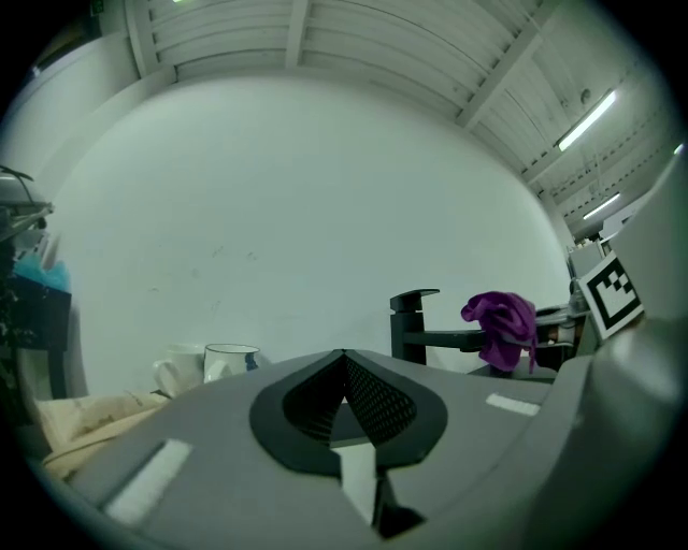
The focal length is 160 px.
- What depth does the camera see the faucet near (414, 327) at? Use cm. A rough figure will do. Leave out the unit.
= 23
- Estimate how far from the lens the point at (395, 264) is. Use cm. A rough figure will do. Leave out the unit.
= 35
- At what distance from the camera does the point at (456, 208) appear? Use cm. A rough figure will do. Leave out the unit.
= 50
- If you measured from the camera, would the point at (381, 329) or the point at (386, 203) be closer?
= point at (381, 329)
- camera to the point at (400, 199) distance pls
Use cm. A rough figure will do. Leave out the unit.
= 43
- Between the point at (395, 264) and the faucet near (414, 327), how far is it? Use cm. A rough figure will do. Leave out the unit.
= 16
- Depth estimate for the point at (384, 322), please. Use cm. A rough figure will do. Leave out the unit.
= 30
